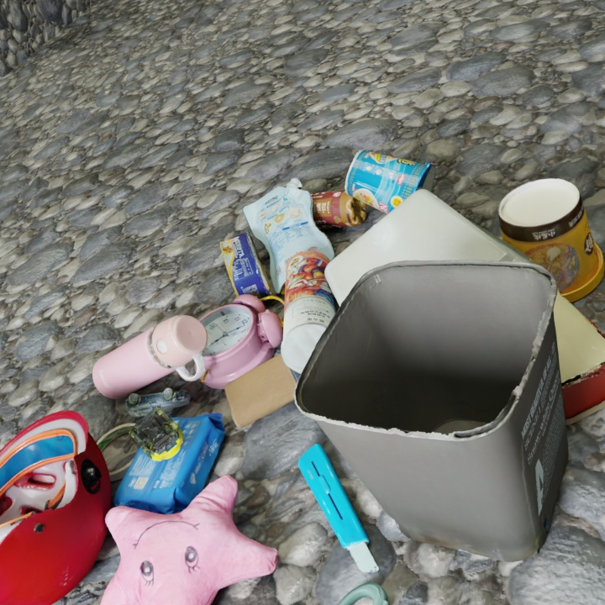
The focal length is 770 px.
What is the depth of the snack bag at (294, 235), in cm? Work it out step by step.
Opposite edges: (245, 207), (280, 291)
Physical size parallel to the image plane ≈ 14.0 cm
Apparent size = √((280 − 245)² + (291 − 207)²) = 91 px
Depth = focal length × physical size ÷ apparent size = 770 × 14.0 ÷ 91 = 118.5 cm
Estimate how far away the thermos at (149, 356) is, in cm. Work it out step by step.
Opposite edges: (92, 370), (207, 343)
Physical size parallel to the image plane ≈ 15.8 cm
Apparent size = √((207 − 92)² + (370 − 343)²) = 118 px
Depth = focal length × physical size ÷ apparent size = 770 × 15.8 ÷ 118 = 103.1 cm
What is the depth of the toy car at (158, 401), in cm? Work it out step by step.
Opposite edges: (125, 407), (190, 397)
Physical size parallel to the image plane ≈ 8.7 cm
Apparent size = √((190 − 125)² + (407 − 397)²) = 66 px
Depth = focal length × physical size ÷ apparent size = 770 × 8.7 ÷ 66 = 101.5 cm
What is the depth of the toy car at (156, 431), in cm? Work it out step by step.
Opposite edges: (142, 417), (175, 455)
Physical size parallel to the image plane ≈ 5.9 cm
Apparent size = √((175 − 142)² + (455 − 417)²) = 50 px
Depth = focal length × physical size ÷ apparent size = 770 × 5.9 ÷ 50 = 90.9 cm
